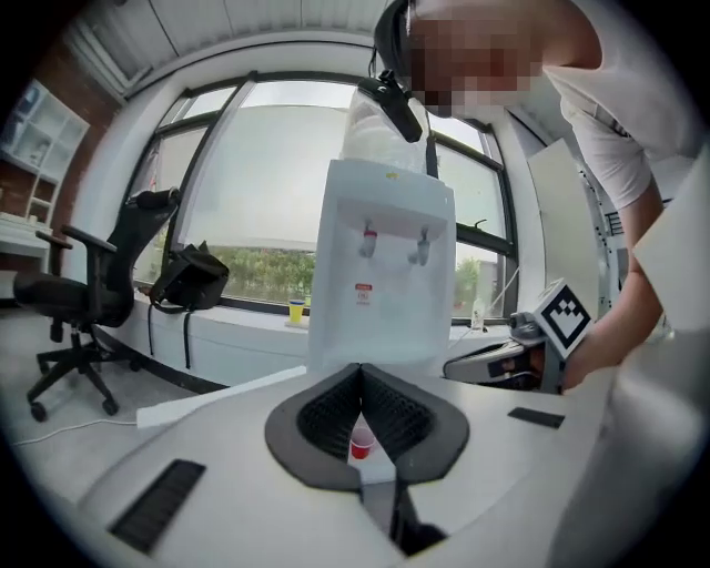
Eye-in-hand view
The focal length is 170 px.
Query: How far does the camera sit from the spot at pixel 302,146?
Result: 95.1 cm.
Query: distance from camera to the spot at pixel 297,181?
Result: 95.1 cm.
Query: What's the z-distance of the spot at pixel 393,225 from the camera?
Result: 33.4 cm.
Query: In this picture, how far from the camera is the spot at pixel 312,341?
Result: 28.9 cm.
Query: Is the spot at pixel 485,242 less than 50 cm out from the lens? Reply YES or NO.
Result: NO.
